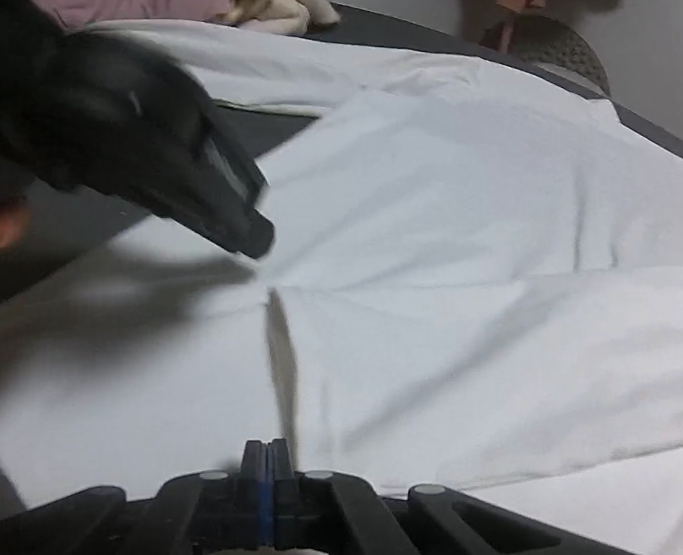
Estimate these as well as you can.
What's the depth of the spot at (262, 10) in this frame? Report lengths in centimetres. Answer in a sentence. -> From the look of it, the spot at (262, 10) is 48.0 centimeters from the camera.
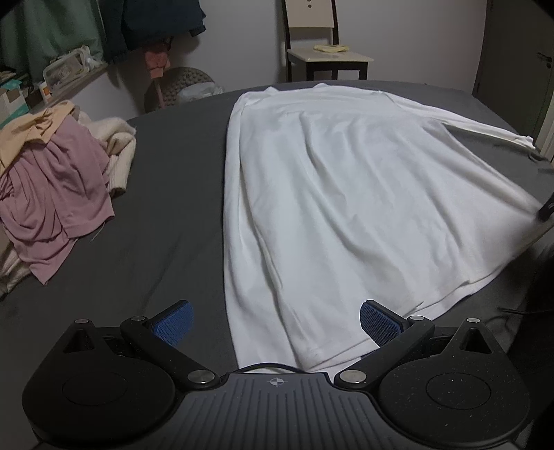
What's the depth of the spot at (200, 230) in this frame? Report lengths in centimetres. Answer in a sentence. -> From the look of it, the spot at (200, 230) is 31.2 centimeters from the camera.
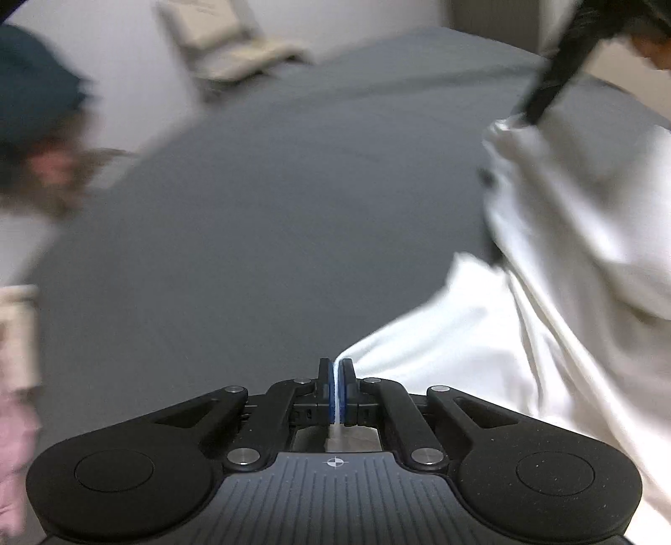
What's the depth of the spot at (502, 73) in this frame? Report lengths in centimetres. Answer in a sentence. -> From the look of it, the spot at (502, 73) is 33.0 centimeters from the camera.
